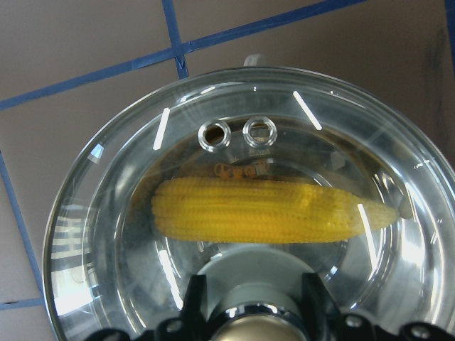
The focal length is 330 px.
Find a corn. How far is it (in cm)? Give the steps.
Position in the image: (193, 209)
Opposite edges: (152, 208), (396, 214)
Size in the image = √((396 - 152)² + (214 - 208)²) = 244 px
Physical size ≈ 17.3 cm
Depth = focal length · physical size / size in the image = 330 · 17.3 / 244 = 23.4 cm
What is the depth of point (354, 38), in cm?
29.3
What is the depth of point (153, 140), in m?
0.208
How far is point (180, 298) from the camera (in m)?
0.261
